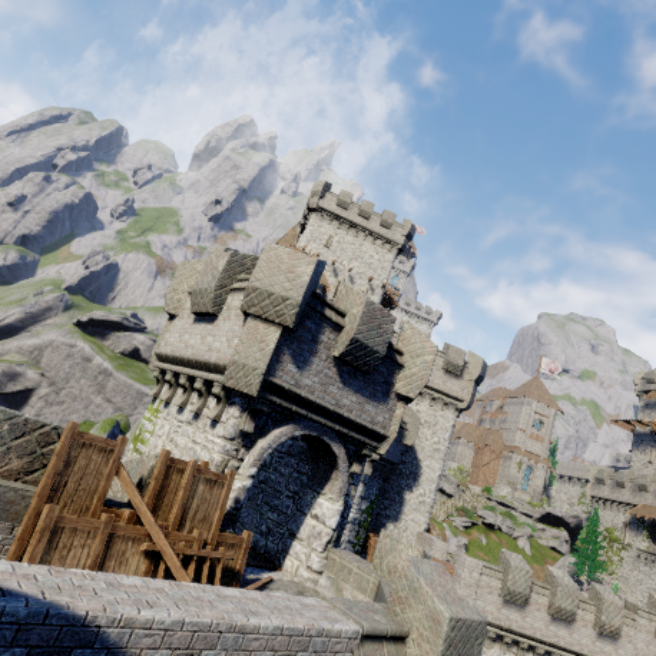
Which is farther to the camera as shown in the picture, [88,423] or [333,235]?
[333,235]

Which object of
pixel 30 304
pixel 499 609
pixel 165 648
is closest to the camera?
pixel 165 648

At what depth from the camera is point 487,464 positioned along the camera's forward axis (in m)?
72.6

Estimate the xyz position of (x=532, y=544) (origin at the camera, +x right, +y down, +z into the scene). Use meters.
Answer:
(27.26, 28.87, 61.52)

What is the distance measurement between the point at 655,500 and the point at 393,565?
52227 millimetres

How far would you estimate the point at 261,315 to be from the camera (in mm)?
10932

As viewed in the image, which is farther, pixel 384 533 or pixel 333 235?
pixel 333 235

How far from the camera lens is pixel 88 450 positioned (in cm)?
825

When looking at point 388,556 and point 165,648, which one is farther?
point 388,556

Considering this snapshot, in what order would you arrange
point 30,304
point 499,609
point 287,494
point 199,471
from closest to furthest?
point 199,471, point 287,494, point 499,609, point 30,304

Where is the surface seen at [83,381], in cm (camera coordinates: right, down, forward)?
(-3337, 730, 6400)

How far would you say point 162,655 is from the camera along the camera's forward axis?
5168mm

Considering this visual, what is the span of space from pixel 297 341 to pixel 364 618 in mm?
5960

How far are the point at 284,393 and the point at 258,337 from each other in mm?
1529

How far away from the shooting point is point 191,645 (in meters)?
5.38

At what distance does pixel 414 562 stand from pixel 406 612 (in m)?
0.83

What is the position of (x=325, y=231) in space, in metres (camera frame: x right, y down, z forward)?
(-0.18, -10.03, 47.14)

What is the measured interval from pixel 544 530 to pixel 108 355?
66.4 metres

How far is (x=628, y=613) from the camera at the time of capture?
26829mm

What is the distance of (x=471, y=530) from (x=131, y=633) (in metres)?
61.0

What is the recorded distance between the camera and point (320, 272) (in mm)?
11861

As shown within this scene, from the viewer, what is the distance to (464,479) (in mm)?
73925

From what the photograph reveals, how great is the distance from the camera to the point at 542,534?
64.0 m
